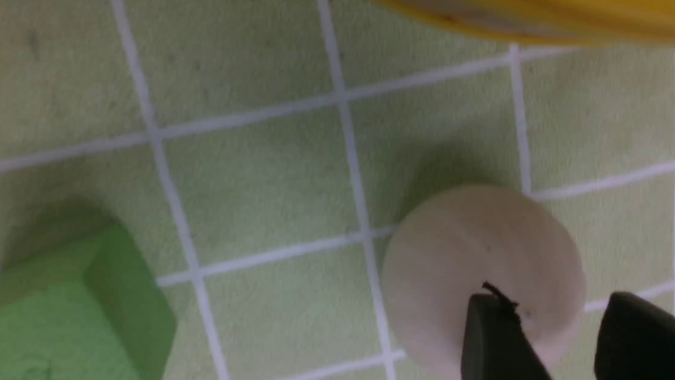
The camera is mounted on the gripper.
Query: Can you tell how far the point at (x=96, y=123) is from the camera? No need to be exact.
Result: Depth: 13 cm.
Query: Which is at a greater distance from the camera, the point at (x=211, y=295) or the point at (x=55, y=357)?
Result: That's the point at (x=211, y=295).
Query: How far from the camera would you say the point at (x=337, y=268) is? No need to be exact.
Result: That's 15 cm.
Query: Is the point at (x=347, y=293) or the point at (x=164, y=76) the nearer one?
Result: That would be the point at (x=164, y=76).
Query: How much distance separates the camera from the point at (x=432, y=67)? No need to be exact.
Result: 14 cm, roughly.
